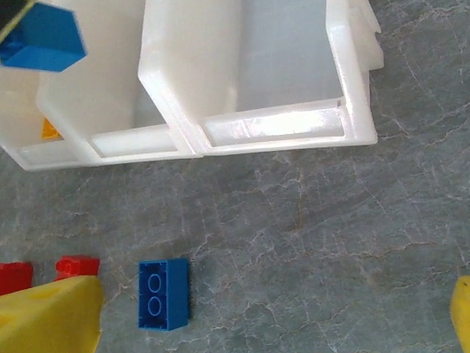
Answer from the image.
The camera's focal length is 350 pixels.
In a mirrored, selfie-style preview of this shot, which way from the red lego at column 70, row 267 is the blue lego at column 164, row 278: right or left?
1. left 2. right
1.

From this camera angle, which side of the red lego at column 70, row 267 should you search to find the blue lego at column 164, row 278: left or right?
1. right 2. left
1.

